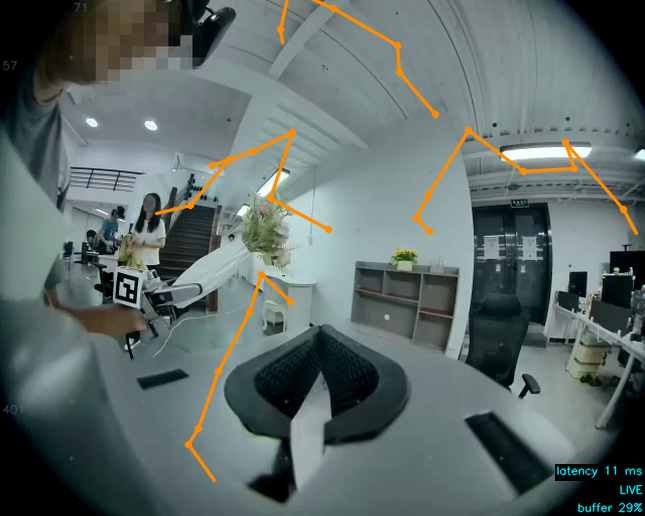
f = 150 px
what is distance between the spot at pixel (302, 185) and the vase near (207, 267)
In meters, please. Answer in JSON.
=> {"estimate_m": 2.52}
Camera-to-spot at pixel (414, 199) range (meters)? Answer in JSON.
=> {"estimate_m": 1.12}
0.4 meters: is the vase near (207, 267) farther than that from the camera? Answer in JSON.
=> {"estimate": false}
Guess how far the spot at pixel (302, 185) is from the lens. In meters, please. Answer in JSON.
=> {"estimate_m": 2.48}
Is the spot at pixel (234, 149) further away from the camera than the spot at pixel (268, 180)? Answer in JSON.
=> {"estimate": false}
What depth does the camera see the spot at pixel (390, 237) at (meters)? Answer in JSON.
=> {"estimate_m": 1.27}
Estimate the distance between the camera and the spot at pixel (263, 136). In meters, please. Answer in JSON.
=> {"estimate_m": 1.61}
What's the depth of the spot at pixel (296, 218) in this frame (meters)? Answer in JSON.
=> {"estimate_m": 2.51}
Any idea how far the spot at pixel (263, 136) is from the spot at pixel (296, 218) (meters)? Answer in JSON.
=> {"estimate_m": 1.33}
